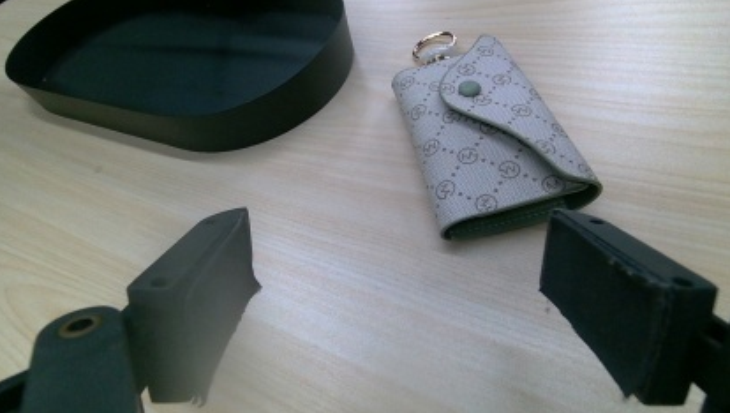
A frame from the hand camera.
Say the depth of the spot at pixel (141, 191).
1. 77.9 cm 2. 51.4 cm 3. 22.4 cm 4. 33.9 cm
3. 22.4 cm

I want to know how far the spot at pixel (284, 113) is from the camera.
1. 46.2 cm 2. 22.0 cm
2. 22.0 cm

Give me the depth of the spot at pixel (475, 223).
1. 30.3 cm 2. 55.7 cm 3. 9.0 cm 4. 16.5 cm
4. 16.5 cm

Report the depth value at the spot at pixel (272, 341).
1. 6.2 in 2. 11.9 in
1. 6.2 in

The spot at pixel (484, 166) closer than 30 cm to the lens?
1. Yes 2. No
1. Yes

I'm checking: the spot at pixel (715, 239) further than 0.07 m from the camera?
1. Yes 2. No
1. Yes

